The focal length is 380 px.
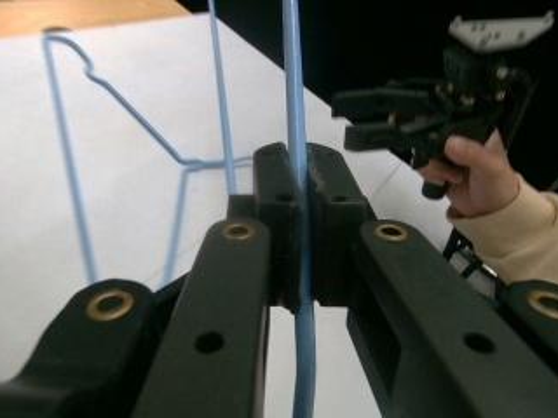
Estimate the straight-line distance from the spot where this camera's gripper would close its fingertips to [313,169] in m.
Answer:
0.01

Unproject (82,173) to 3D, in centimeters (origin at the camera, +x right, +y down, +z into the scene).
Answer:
(-16.6, -3.0, 31.4)

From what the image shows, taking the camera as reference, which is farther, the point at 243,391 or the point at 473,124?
the point at 473,124

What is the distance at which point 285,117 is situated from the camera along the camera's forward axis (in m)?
0.51

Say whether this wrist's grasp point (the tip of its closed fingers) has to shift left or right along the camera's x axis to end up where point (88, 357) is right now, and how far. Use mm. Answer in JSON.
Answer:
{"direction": "left", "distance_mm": 28}

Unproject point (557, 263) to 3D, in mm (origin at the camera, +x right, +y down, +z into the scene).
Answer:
(261, 52, 359)

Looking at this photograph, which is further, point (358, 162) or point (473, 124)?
point (358, 162)

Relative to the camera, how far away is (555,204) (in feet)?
1.19

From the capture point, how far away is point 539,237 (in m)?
0.36

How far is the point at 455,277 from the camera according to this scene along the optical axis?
0.07 meters

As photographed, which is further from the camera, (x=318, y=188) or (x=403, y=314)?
(x=318, y=188)

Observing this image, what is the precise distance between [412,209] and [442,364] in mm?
466

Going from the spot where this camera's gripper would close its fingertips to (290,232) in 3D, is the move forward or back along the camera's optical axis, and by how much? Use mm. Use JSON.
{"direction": "back", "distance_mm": 20}

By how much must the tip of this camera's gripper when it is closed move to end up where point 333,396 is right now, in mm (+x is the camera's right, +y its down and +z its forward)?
(39, 145, 176)

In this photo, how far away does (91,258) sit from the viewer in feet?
0.89

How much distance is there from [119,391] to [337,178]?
68mm

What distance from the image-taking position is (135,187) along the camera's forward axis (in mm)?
328

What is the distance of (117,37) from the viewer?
0.46 metres

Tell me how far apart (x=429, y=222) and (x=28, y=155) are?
0.44m

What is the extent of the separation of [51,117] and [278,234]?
0.34 m

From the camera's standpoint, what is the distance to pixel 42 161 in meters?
0.30

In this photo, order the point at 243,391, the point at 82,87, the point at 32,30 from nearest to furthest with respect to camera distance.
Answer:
1. the point at 243,391
2. the point at 82,87
3. the point at 32,30

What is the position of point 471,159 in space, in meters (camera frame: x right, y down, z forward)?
(0.159, -0.041, 0.316)

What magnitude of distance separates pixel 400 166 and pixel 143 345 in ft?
1.75

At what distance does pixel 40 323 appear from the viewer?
0.754 feet

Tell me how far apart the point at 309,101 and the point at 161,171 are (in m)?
0.28

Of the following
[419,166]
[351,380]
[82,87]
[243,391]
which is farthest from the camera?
[82,87]
